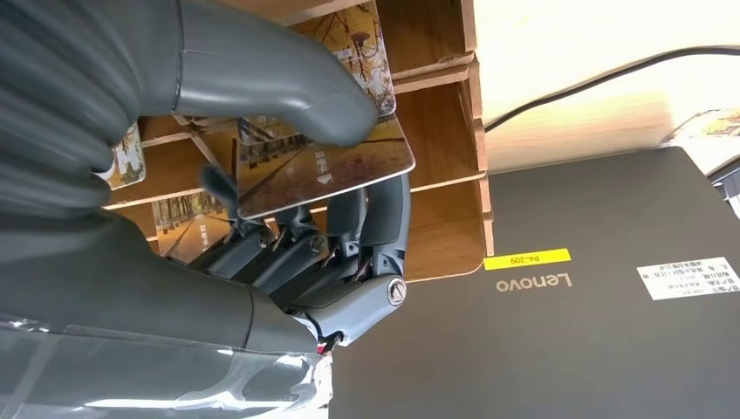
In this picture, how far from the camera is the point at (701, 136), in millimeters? 365 millimeters
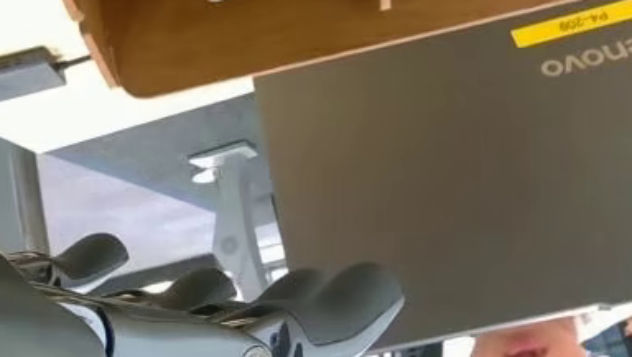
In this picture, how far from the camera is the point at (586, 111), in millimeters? 371 millimeters
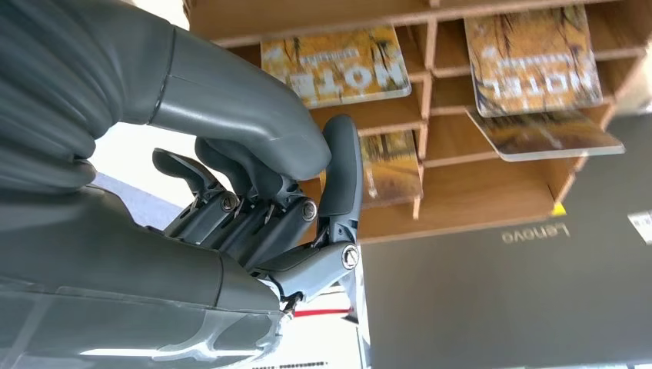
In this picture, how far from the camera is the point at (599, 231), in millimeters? 317 millimeters
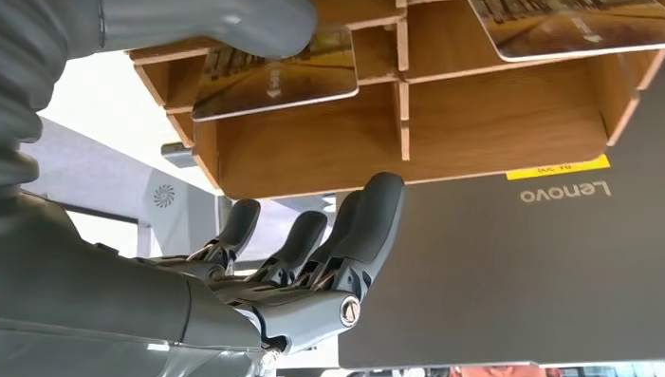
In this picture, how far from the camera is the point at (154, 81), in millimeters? 169 millimeters
